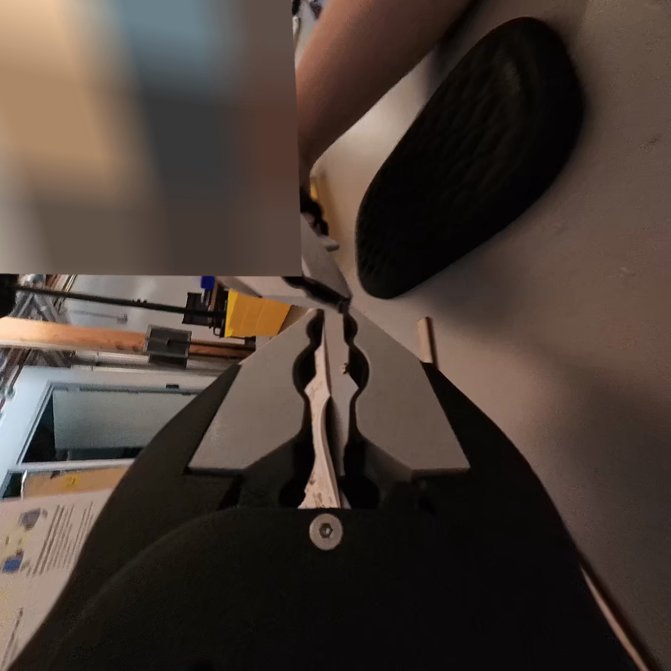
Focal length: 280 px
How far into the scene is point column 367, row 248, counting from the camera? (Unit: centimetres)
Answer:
26.2
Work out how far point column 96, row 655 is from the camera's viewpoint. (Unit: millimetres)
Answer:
38
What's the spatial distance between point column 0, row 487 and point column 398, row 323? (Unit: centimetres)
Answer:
438.6
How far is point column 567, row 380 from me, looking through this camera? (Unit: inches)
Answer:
4.9
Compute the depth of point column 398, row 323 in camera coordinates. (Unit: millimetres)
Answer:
237
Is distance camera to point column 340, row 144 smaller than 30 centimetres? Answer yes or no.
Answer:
no
